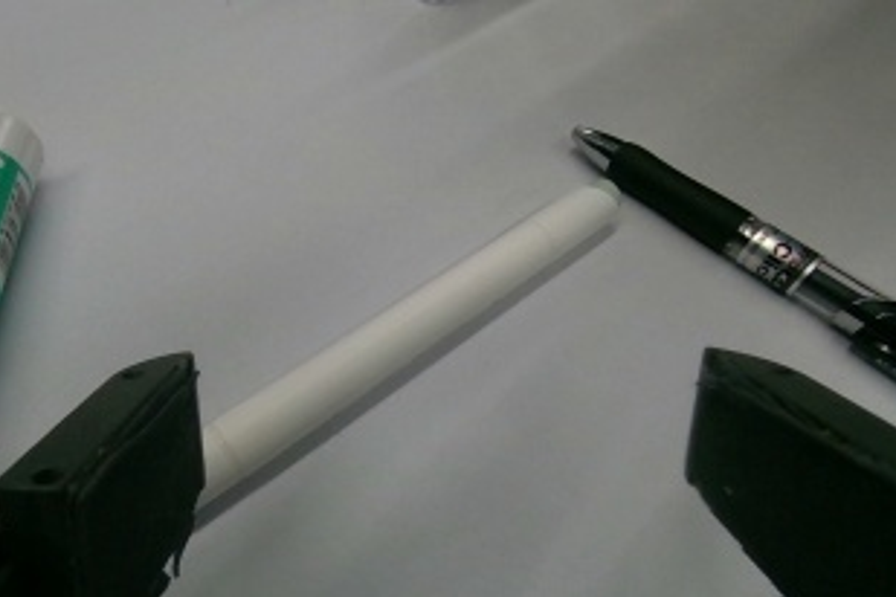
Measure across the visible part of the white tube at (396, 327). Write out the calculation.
Actual span ≈ 1.2 cm
Edge pixels: (385, 311), (414, 355)
Span in the image = sqrt((414 - 385)^2 + (355 - 311)^2) = 53 px
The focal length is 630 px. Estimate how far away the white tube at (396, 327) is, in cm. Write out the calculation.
Distance = focal length * actual span / span in the image = 630 * 1.2 / 53 = 14.3 cm
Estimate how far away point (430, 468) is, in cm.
13.1
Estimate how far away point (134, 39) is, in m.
0.220
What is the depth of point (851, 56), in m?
0.219
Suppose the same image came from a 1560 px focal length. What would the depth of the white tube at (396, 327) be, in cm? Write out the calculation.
Distance = focal length * actual span / span in the image = 1560 * 1.2 / 53 = 35.3 cm
